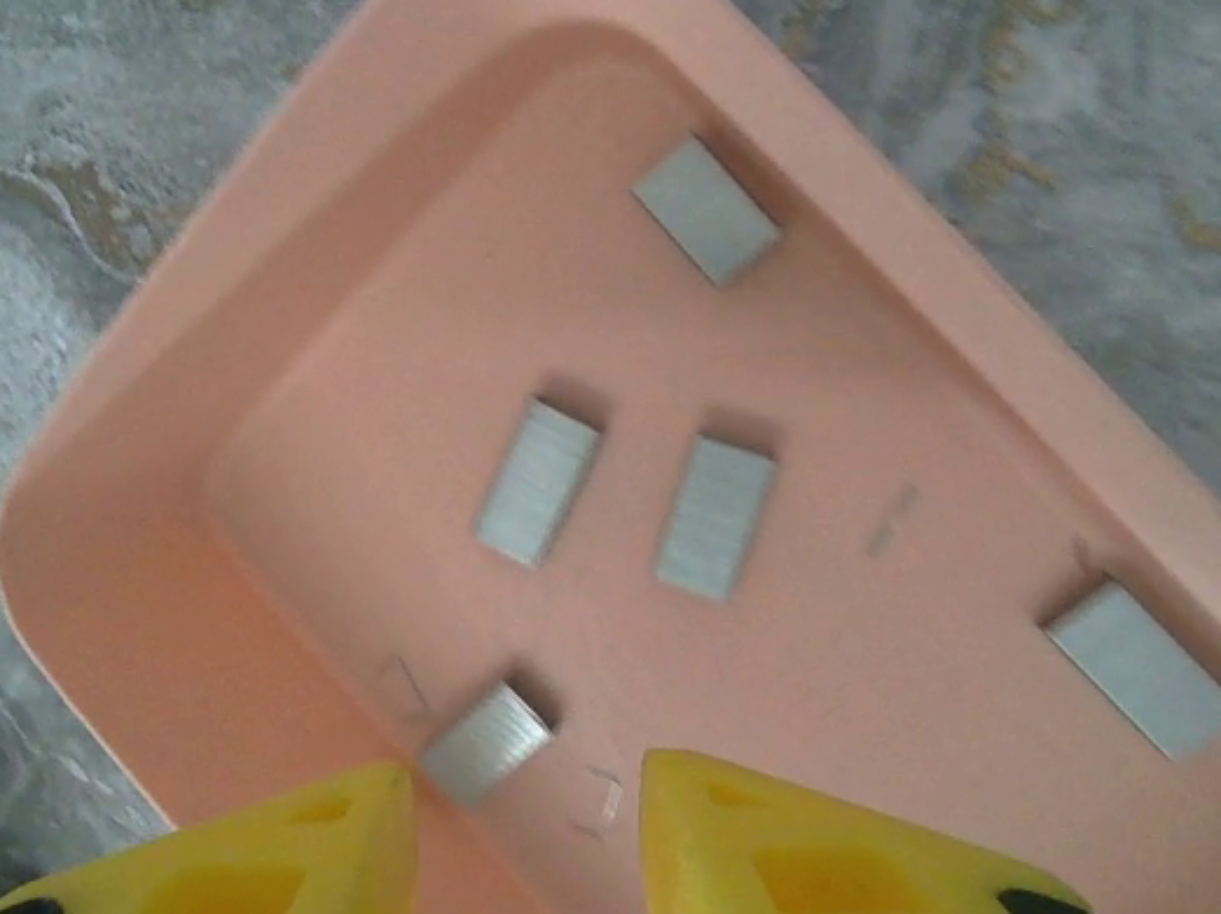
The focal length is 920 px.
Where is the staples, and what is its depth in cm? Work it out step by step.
Pixel: (536, 482)
Edge pixels: (502, 554), (568, 417)
Apparent size = √((568 - 502)² + (554 - 417)²) = 152 px
Actual size ≈ 2.6 cm
Depth = focal length · actual size / apparent size = 920 · 2.6 / 152 = 15.7 cm
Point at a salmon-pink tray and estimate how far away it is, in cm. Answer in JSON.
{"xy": [120, 569], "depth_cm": 15.4}
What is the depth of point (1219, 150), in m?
0.120
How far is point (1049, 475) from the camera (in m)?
0.130
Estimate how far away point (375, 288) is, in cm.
15.6
